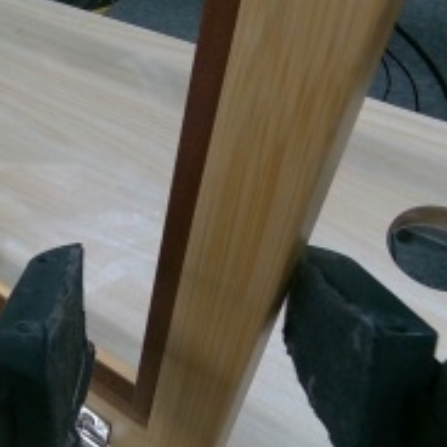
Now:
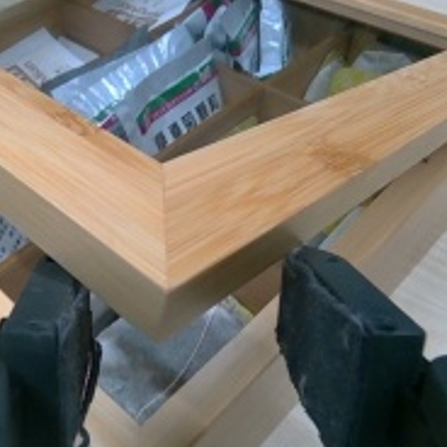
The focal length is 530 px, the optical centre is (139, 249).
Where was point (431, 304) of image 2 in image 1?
out of view
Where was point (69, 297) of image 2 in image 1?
on the gripper
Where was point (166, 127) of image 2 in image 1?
out of view
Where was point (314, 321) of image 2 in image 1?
on the gripper
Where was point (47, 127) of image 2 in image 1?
out of view
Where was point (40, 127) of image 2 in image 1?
out of view
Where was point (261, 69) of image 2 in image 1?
out of view
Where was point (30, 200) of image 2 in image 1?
out of view
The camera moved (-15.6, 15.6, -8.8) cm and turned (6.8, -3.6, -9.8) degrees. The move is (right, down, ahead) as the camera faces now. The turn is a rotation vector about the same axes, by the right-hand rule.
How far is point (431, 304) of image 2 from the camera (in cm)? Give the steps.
Match in image 1: out of view, so can't triangulate
Depth: about 23.3 cm
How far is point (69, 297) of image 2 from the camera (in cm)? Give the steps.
Match in image 1: it moves with the camera, so can't triangulate
Depth: about 7.9 cm
